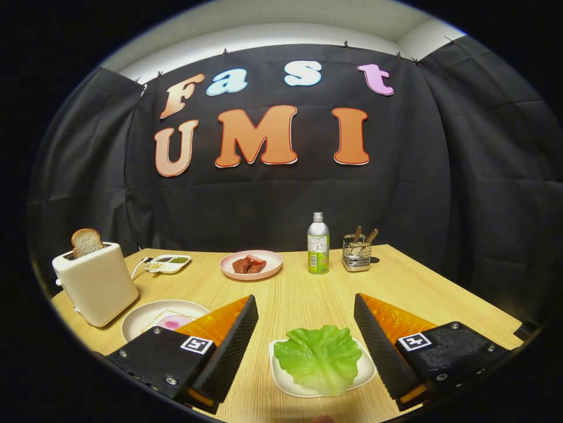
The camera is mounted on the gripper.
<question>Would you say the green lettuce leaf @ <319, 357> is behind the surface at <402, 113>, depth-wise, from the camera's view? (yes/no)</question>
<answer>No</answer>
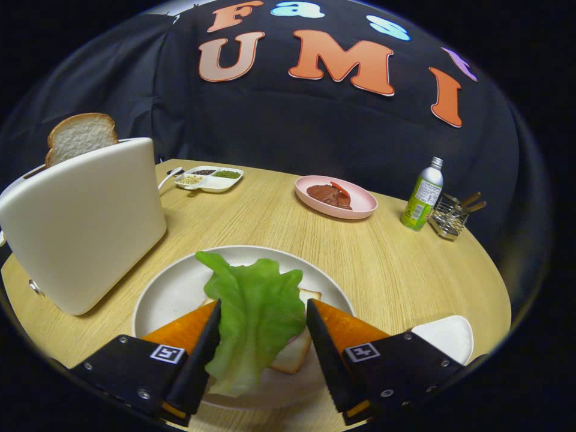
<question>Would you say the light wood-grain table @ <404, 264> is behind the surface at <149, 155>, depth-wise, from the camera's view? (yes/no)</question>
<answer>Yes</answer>
